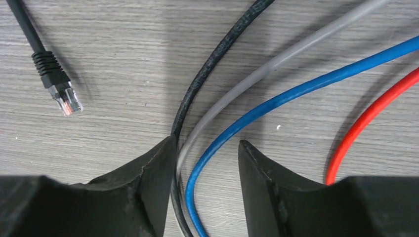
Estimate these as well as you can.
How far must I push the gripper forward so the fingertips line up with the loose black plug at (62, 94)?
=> 19 mm.
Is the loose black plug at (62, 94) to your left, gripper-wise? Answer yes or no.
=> Yes.
